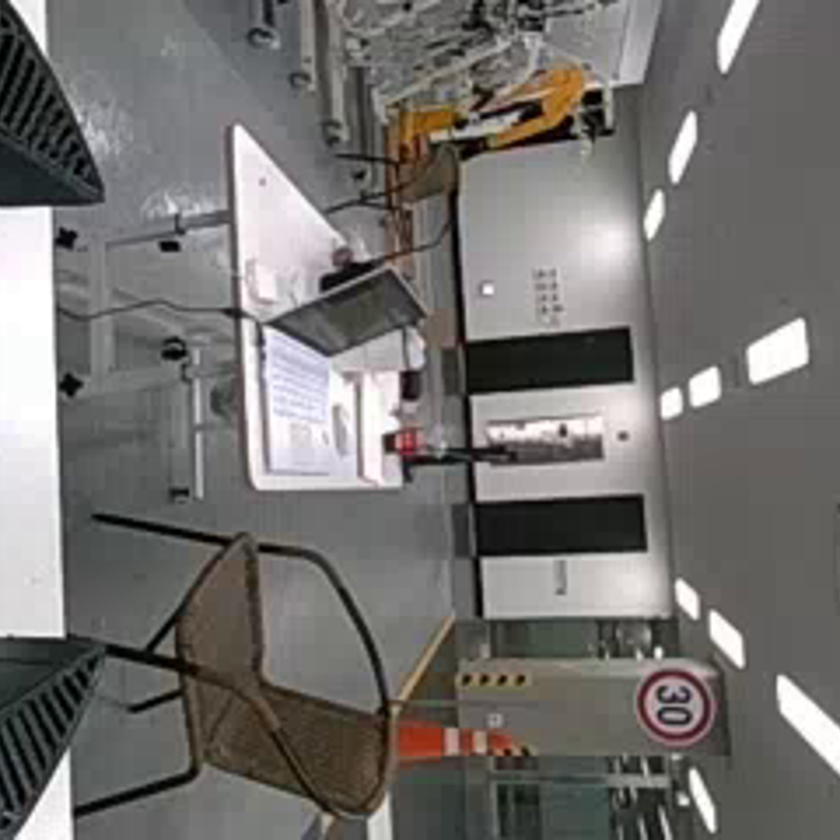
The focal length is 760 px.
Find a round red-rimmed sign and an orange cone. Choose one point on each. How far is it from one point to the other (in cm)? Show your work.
Round red-rimmed sign: at (673, 701), depth ≈ 444.7 cm
Orange cone: at (428, 743), depth ≈ 453.9 cm
Gap in the image plane ≈ 146.2 cm
Depth gap = 453.9 - 444.7 = 9.2 cm
Straight-line distance = √(gap in the image plane² + depth gap²) = √(146.2² + 9.2²) = 146.5 cm
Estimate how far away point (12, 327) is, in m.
0.573
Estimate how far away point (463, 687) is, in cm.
787.2
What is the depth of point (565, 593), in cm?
958.3
